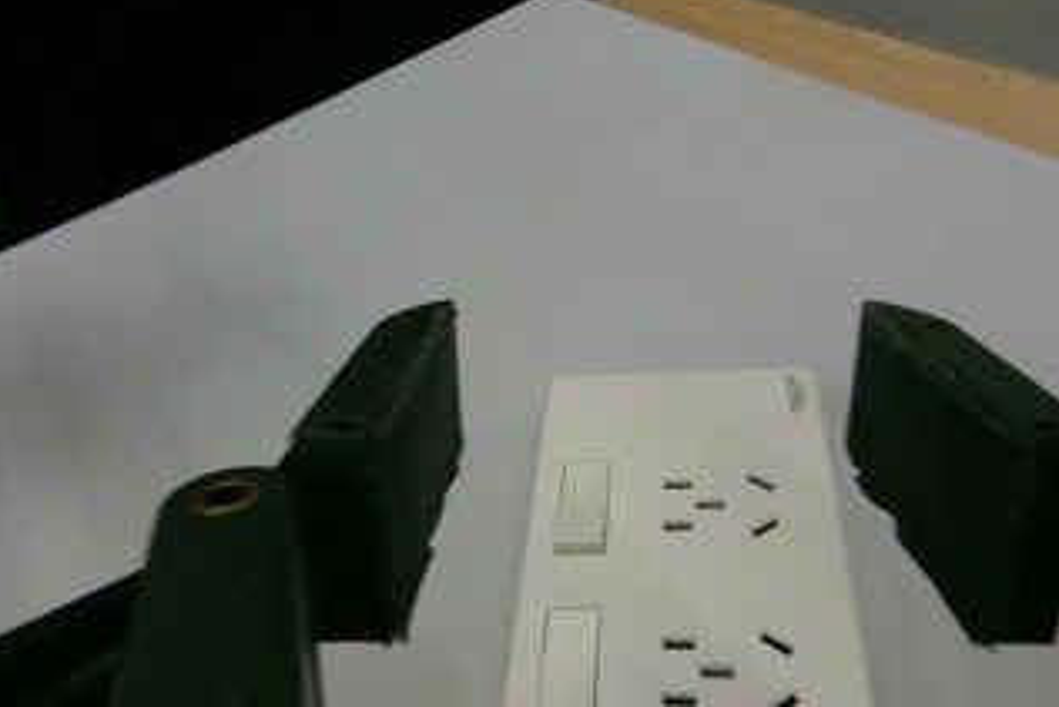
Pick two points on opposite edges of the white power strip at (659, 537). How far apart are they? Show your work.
Physical span ≈ 8.2 cm
Edges: (531, 537), (839, 537)
Span in pixels = 839 - 531 = 308 px
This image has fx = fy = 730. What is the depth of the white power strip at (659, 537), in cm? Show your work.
Depth = focal length · physical span / span in pixels = 730 · 8.2 / 308 = 19.4 cm
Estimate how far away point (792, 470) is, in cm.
20.4
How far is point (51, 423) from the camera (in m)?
0.293
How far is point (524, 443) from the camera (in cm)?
25.4
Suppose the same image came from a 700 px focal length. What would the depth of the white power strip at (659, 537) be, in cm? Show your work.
Depth = focal length · physical span / span in pixels = 700 · 8.2 / 308 = 18.6 cm
